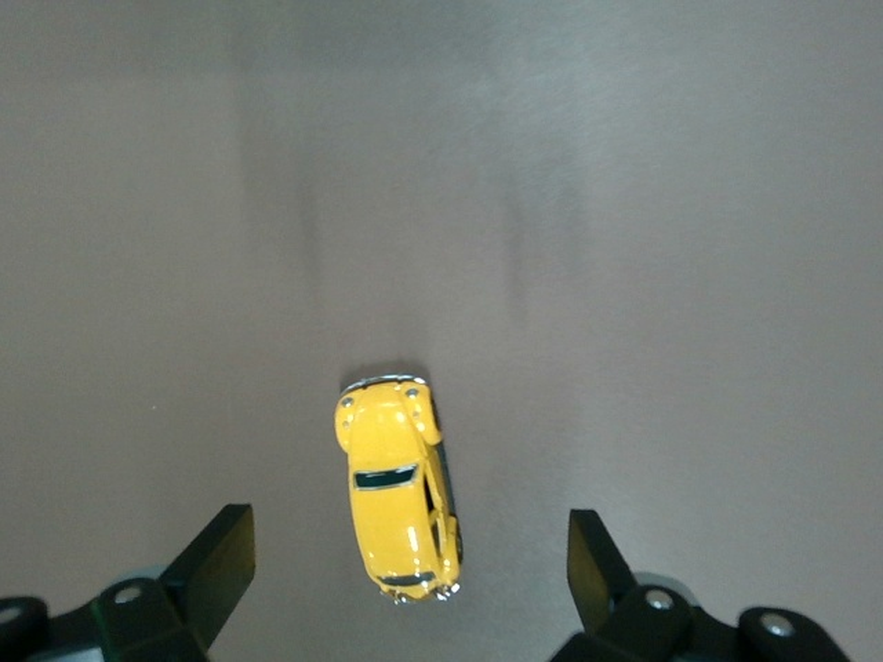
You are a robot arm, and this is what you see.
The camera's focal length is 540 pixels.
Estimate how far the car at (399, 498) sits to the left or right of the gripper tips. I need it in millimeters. left: 11
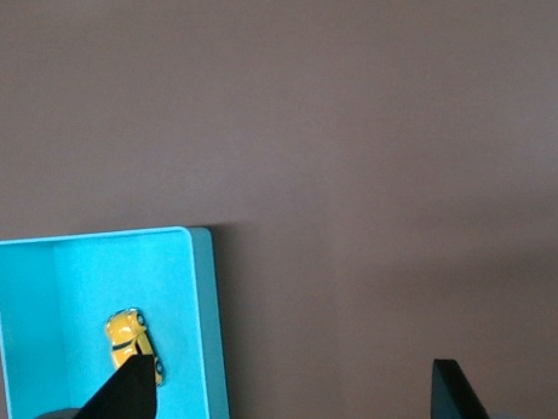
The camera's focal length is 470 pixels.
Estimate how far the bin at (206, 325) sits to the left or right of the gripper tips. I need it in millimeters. left: 130
